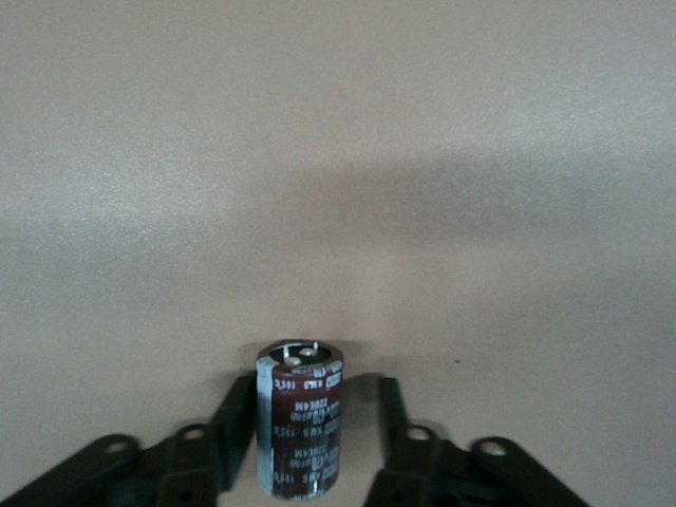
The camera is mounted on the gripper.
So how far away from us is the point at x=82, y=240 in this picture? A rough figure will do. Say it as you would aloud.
Fifteen centimetres.

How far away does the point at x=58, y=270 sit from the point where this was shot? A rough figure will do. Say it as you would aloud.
Fifteen centimetres.

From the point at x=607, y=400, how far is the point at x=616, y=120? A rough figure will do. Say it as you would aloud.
Eleven centimetres.

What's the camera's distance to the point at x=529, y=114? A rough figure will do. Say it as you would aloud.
Fifteen centimetres.

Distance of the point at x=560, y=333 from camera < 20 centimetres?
Yes.

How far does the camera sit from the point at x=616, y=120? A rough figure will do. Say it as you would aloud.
Fifteen centimetres.

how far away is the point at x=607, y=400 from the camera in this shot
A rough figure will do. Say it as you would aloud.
Sixteen centimetres.

